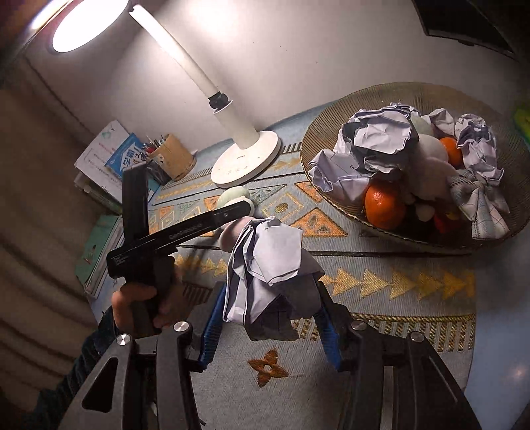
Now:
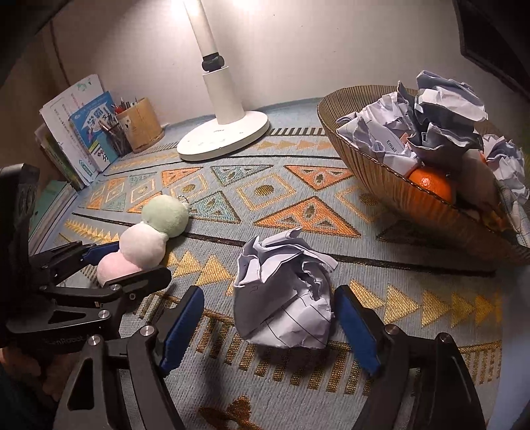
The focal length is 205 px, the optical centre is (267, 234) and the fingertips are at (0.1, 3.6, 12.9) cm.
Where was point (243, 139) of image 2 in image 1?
[261, 164]
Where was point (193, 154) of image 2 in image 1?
[226, 183]
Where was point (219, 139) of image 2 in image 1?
[243, 166]
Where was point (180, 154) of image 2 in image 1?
[214, 183]
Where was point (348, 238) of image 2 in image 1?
[338, 237]
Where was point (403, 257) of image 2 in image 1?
[379, 248]
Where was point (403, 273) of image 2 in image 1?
[378, 260]
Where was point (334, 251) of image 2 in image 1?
[328, 248]
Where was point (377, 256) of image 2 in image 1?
[358, 249]
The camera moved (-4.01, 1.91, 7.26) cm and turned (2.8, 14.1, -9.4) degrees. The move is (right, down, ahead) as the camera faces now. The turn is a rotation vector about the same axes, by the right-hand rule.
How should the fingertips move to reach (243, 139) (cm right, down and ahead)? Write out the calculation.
In image 1: (261, 164)
Lens distortion: too large to triangulate
Depth by eye ≈ 25.3 cm
Right of the camera ≈ -3.2 cm
Down from the camera ≈ -12.8 cm
From the fingertips = (right, down, depth) − fingertips = (-3.2, -12.8, 25.3) − (0.1, 3.6, 12.9) = (-3.3, -16.4, 12.4) cm
Between the fingers? no
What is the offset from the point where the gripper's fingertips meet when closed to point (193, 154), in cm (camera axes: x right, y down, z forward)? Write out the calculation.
In image 1: (226, 183)
Lens distortion: too large to triangulate
Depth by eye ≈ 25.9 cm
Right of the camera ≈ -10.4 cm
Down from the camera ≈ -11.2 cm
From the fingertips = (right, down, depth) − fingertips = (-10.4, -11.2, 25.9) − (0.1, 3.6, 12.9) = (-10.5, -14.8, 13.0) cm
Between the fingers? no
